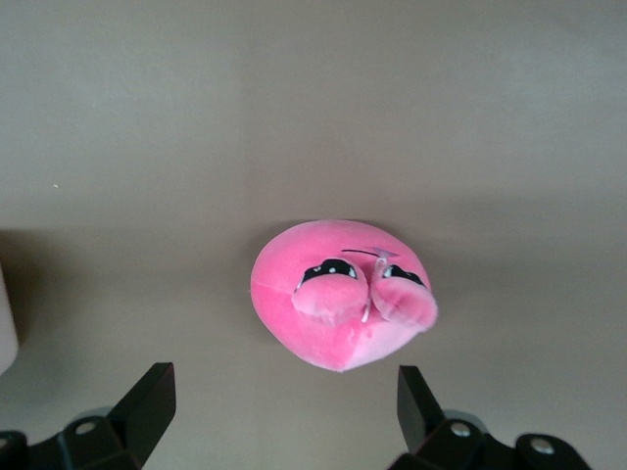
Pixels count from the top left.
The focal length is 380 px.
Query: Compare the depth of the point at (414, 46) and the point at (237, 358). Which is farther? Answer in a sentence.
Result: It would be the point at (237, 358).
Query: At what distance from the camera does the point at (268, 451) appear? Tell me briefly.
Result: Around 532 millimetres.
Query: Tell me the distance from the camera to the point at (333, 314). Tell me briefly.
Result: Looks like 264 millimetres.
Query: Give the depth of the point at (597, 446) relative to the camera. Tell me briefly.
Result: About 524 millimetres.
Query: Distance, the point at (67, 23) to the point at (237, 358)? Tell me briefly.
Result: About 427 millimetres.
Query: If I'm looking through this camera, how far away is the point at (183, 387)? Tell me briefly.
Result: 506 millimetres, roughly.
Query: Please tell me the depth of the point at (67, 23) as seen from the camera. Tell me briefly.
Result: 394 millimetres, roughly.
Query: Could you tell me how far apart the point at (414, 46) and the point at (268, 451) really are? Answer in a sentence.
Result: The distance is about 550 millimetres.
